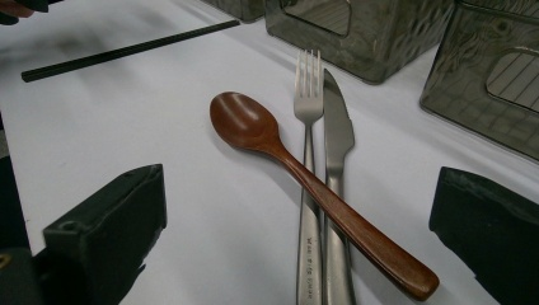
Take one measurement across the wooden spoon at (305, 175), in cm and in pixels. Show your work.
True span ≈ 17.4 cm
Edges: (214, 98), (436, 286)
Apparent span = √((436 − 214)² + (286 − 98)²) = 291 px
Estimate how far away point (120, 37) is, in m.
0.342
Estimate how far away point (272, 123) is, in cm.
19.4
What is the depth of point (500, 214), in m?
0.063
